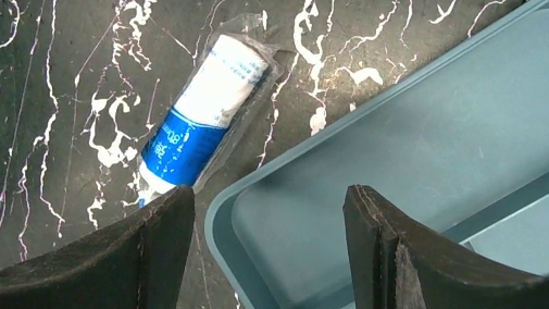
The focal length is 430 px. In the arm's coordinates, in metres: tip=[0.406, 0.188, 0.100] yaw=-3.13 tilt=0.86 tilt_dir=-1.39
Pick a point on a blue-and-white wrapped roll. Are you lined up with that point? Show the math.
Blue-and-white wrapped roll: pixel (199, 124)
Going straight down, the gripper lands at: (301, 170)
Offset right in the picture ≈ -0.046 m
Offset up in the picture ≈ 0.025 m
Picture right, in the arm's axes = (cos(yaw), sin(yaw)) = (cos(-3.13), sin(-3.13)) = (-1.000, -0.012)
Picture up, in the arm's axes = (-sin(yaw), cos(yaw)) = (0.012, -1.000)
Move = offset right × picture right + offset up × picture up = -0.046 × (-1.000, -0.012) + 0.025 × (0.012, -1.000) = (0.046, -0.024) m
Target = tip + move = (0.406, 0.188) + (0.046, -0.024) = (0.452, 0.164) m
Length of the move = √(0.046² + (-0.024)²) = 0.052 m
Lined up (within 0.02 m)? 0.052 ≥ 0.02, so no
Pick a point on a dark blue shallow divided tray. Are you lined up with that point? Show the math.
Dark blue shallow divided tray: pixel (432, 151)
Going straight down, the gripper lands at: (301, 170)
Offset right in the picture ≈ 0.066 m
Offset up in the picture ≈ 0.011 m
Picture right, in the arm's axes = (cos(yaw), sin(yaw)) = (cos(-3.13), sin(-3.13)) = (-1.000, -0.012)
Picture up, in the arm's axes = (-sin(yaw), cos(yaw)) = (0.012, -1.000)
Move = offset right × picture right + offset up × picture up = 0.066 × (-1.000, -0.012) + 0.011 × (0.012, -1.000) = (-0.066, -0.012) m
Target = tip + move = (0.406, 0.188) + (-0.066, -0.012) = (0.340, 0.176) m
Length of the move = √((-0.066)² + (-0.012)²) = 0.067 m
Lined up (within 0.02 m)? 0.067 ≥ 0.02, so no
